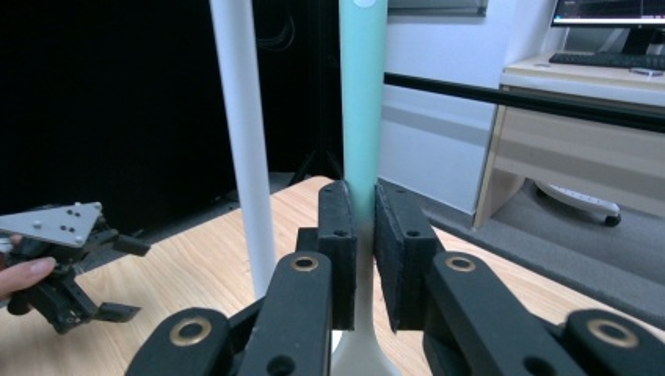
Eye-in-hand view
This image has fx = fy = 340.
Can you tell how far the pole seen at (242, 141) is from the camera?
18.8 centimeters.

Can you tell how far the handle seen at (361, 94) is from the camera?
8.6 centimeters.

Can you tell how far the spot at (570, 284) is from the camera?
129.2 centimeters.

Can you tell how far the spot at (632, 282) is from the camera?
129.3 centimeters.

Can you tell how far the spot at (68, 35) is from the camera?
112.2 centimeters.

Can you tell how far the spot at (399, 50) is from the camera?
158.0 centimeters.

